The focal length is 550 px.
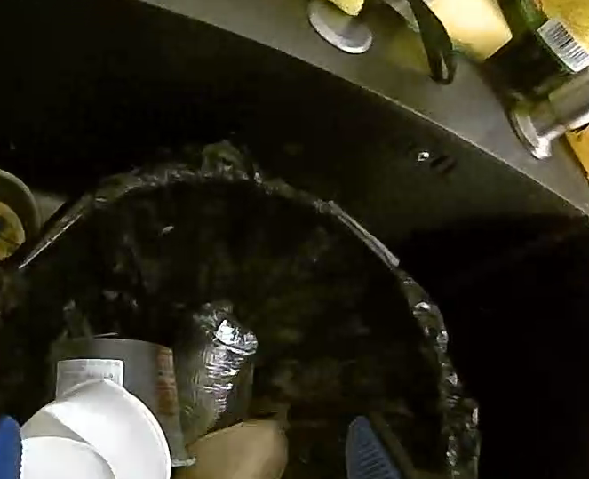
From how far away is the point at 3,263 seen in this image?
20.0 cm

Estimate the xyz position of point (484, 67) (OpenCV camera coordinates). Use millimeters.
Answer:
(121, -106, 315)

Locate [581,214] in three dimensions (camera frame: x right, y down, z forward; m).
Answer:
(0.186, -0.019, 0.318)

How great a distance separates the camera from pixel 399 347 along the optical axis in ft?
0.956

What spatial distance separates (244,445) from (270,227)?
11.9cm

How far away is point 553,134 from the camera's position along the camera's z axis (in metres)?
0.300

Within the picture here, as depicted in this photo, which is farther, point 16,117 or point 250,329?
point 250,329

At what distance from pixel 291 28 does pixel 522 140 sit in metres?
0.154

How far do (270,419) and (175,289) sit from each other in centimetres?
9.6

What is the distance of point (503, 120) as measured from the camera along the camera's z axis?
30.3cm

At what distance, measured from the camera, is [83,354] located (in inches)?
10.11

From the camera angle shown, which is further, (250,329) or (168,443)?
(250,329)

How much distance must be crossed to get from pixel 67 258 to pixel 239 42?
0.408 feet

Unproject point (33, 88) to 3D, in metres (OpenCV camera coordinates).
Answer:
(-0.130, -0.080, 0.251)

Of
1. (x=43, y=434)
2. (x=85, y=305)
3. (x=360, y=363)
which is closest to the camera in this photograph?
(x=43, y=434)

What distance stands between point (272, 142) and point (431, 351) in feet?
0.451

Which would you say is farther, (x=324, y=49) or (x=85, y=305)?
(x=85, y=305)

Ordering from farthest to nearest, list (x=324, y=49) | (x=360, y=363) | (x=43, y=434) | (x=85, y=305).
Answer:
(x=360, y=363)
(x=85, y=305)
(x=324, y=49)
(x=43, y=434)

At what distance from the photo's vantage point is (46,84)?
24.8cm

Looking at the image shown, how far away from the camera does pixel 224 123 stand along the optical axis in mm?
273

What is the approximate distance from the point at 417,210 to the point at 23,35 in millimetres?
240

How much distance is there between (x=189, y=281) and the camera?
31.7cm

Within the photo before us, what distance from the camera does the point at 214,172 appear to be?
261mm
